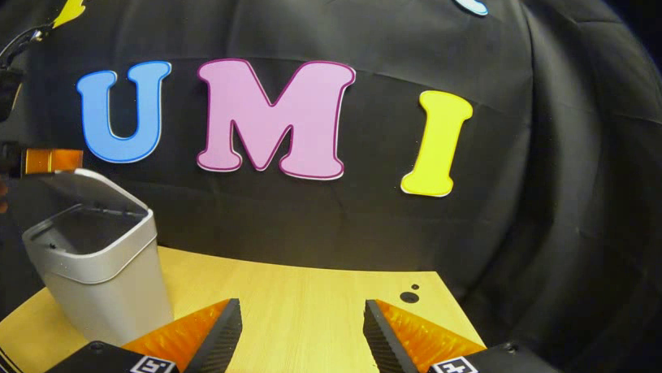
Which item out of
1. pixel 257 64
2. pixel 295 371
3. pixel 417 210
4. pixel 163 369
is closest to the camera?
pixel 163 369

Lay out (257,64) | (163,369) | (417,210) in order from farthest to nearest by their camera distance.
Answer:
(417,210), (257,64), (163,369)

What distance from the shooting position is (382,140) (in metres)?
0.55

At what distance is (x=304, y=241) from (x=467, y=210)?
456 millimetres

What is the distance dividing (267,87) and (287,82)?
4.1 centimetres

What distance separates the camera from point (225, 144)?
1.672ft

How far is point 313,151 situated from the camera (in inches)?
21.24

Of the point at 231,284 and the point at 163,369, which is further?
the point at 231,284

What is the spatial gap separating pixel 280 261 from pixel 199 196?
285mm

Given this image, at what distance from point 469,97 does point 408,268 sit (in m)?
0.55

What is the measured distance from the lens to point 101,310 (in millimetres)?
190

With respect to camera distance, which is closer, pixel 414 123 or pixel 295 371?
pixel 295 371

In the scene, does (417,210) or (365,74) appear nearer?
(365,74)

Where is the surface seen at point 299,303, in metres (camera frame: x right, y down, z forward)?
(-0.063, 0.291, 0.515)

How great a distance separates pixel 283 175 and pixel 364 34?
0.41 metres

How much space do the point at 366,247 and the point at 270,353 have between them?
1.264 feet

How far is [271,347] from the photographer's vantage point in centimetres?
36.8

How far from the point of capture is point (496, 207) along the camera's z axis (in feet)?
2.16

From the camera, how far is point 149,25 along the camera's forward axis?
39.3 cm

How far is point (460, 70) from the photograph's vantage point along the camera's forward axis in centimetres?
52.8

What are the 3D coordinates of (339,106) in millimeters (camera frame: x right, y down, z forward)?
(22, -187, 513)

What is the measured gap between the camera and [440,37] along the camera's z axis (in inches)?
19.84

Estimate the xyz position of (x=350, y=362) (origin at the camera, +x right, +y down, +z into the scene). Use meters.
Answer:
(0.048, 0.346, 0.360)
